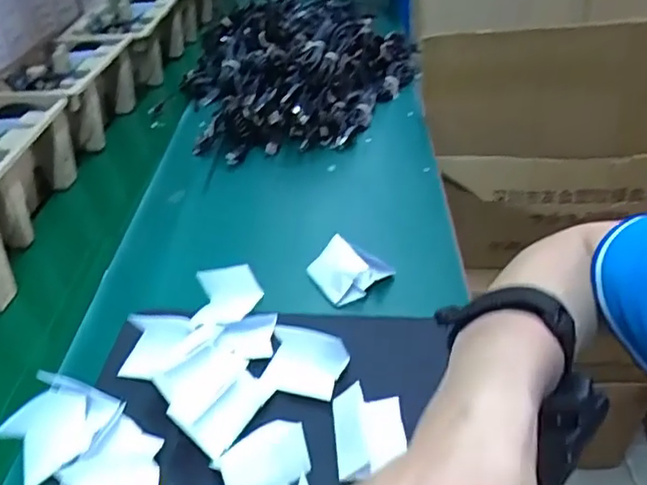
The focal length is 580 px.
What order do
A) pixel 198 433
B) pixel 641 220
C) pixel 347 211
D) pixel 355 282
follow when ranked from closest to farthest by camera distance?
pixel 641 220
pixel 198 433
pixel 355 282
pixel 347 211

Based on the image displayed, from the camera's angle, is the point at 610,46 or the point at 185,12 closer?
the point at 610,46

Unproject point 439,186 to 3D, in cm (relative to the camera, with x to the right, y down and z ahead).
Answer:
(13.4, -6.5, 70.0)

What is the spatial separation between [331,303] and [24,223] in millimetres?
346

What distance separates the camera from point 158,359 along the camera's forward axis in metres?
0.462

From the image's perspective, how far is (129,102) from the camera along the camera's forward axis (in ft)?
2.956

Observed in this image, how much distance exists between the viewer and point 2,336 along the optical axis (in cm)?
56.3

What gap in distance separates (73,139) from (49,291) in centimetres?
20.6

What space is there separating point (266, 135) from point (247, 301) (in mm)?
315

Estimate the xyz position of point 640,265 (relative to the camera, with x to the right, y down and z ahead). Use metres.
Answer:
(0.163, 0.012, 0.322)

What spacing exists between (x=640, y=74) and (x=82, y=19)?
828 mm

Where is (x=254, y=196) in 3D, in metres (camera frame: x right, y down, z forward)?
(-0.086, -0.057, 0.714)

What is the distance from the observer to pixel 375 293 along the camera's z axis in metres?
0.538

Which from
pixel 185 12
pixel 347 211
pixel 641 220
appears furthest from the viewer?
pixel 185 12

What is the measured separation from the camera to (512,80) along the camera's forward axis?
2.439ft

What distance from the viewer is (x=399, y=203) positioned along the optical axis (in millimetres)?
702

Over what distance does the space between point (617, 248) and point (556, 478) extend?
12.9 centimetres

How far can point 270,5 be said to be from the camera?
0.916 m

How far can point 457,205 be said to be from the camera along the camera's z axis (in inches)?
33.91

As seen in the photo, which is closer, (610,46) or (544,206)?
(610,46)

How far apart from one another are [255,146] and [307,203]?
0.389ft

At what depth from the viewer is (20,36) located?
80.7cm

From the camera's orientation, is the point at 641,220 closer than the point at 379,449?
Yes
